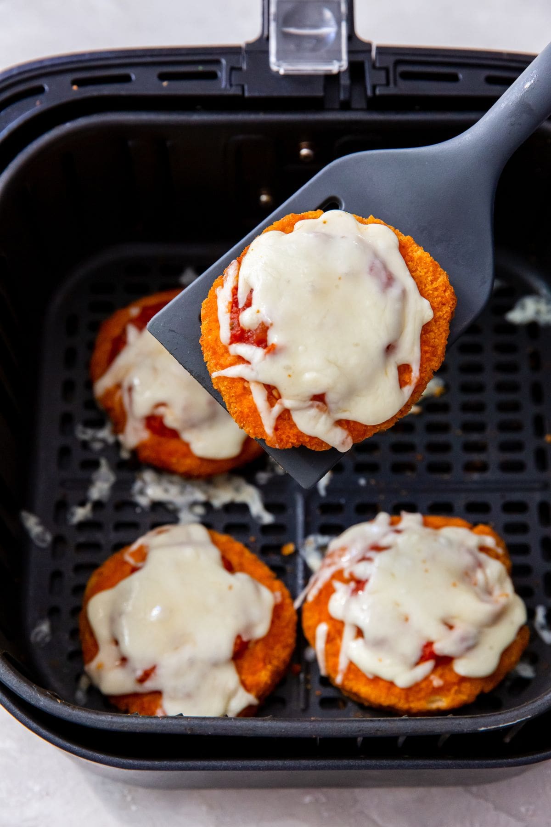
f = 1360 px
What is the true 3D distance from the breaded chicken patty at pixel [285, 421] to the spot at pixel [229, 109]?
15.6 cm
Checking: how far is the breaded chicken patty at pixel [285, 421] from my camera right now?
52.1 cm
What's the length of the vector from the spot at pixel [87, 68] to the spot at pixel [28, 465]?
18.4 cm
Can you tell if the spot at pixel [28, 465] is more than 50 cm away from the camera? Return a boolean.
true
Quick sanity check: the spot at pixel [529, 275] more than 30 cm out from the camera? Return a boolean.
true
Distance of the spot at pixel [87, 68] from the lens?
58.9 cm
